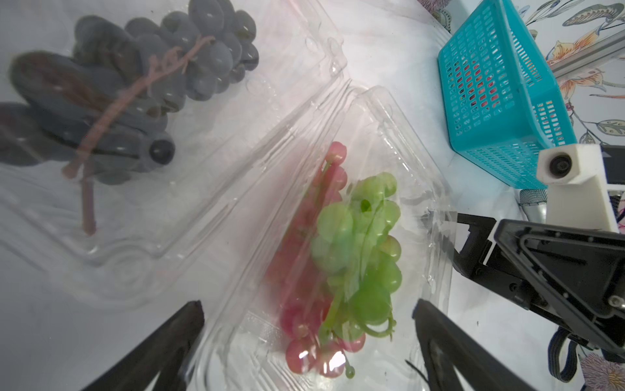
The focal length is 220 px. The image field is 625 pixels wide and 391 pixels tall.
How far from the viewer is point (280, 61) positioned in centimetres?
19.6

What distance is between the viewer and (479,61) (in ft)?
1.051

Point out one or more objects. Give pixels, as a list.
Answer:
- clear container [422,217]

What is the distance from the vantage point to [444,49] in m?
0.389

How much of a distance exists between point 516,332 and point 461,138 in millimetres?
299

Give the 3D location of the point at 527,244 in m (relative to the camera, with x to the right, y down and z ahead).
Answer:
(0.143, 0.033, 0.143)

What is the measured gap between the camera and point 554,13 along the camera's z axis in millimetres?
466

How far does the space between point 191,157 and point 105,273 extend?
0.234 ft

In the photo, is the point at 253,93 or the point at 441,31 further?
the point at 441,31

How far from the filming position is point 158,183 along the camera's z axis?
128mm

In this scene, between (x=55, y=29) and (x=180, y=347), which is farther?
(x=55, y=29)

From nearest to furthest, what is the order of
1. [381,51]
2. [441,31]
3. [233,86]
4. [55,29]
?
1. [55,29]
2. [233,86]
3. [381,51]
4. [441,31]

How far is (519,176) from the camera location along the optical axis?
40.6 centimetres

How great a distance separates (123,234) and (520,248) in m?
0.238

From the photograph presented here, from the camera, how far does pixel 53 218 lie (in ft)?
0.335

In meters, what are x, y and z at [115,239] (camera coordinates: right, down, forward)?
(-0.100, 0.024, 0.113)

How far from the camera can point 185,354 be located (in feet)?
0.276

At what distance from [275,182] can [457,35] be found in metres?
0.412
